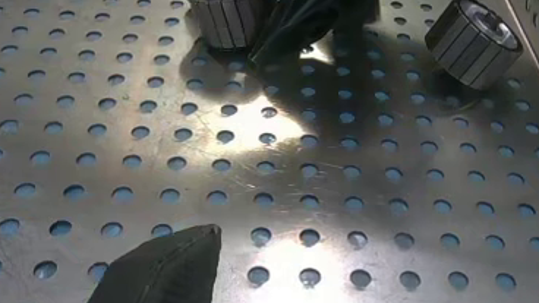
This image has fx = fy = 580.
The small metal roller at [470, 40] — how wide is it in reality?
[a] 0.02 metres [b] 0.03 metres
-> [b] 0.03 metres
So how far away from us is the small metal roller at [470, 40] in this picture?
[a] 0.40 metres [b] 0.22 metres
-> [b] 0.22 metres
